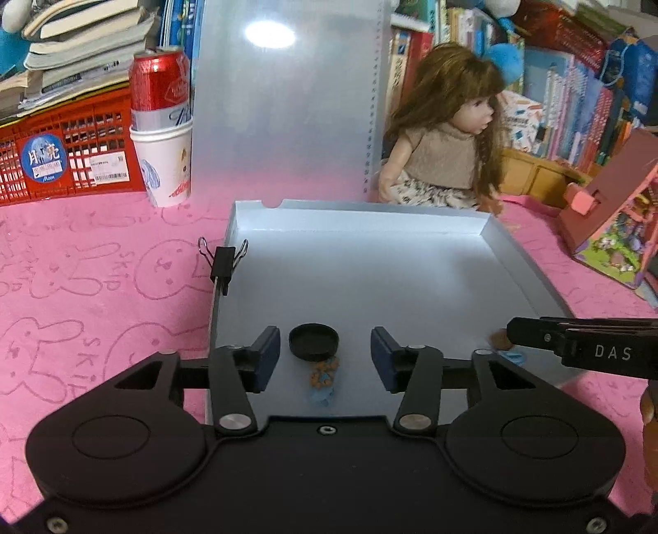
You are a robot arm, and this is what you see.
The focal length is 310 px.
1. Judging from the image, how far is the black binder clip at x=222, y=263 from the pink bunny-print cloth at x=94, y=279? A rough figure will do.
14 centimetres
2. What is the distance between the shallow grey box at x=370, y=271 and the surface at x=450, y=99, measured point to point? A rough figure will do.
21 centimetres
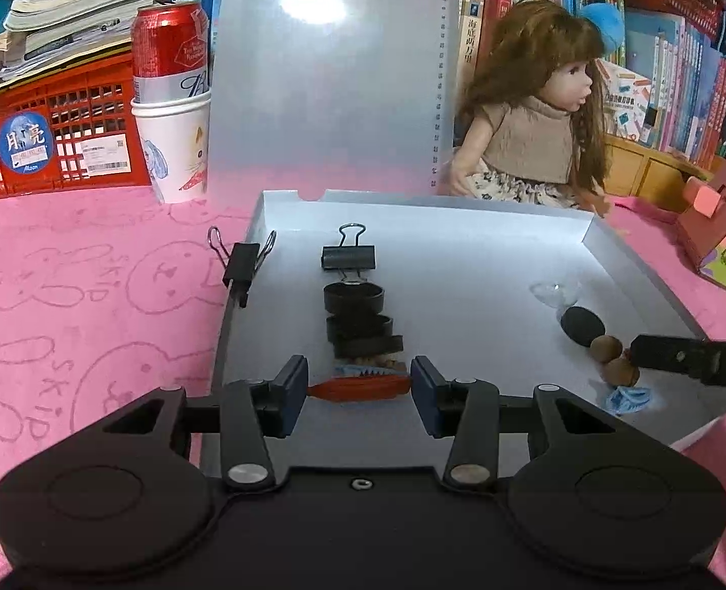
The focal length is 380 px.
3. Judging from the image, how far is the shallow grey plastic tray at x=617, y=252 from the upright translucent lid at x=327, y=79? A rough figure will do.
29 centimetres
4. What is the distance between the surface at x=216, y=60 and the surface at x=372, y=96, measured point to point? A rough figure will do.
14 centimetres
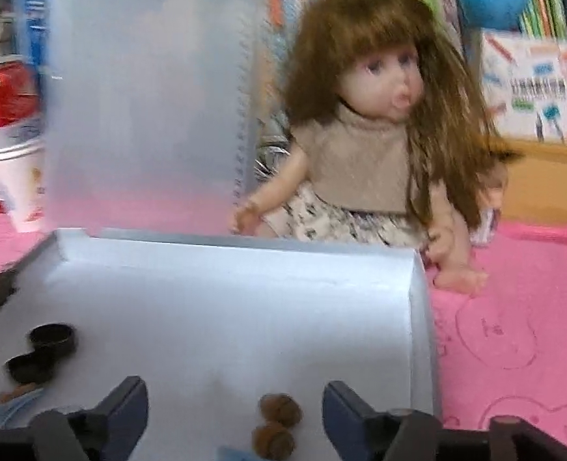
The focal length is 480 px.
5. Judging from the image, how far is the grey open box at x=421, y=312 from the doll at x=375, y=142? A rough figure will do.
14 centimetres
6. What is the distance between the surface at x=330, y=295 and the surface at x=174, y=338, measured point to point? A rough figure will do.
11 centimetres
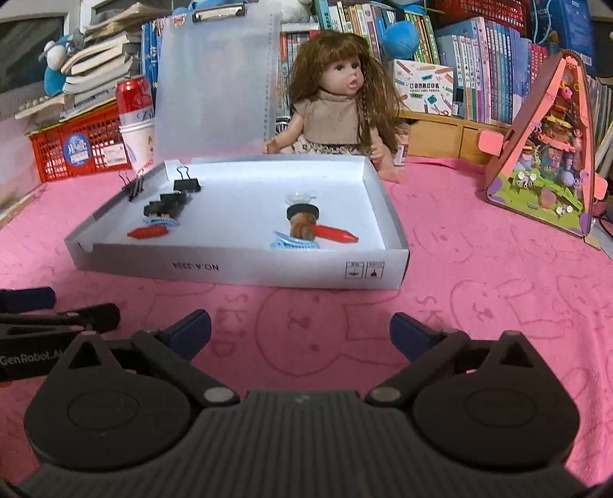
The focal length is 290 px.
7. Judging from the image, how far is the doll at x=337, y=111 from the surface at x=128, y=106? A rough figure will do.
34 centimetres
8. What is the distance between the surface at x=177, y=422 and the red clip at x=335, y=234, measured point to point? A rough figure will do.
21 centimetres
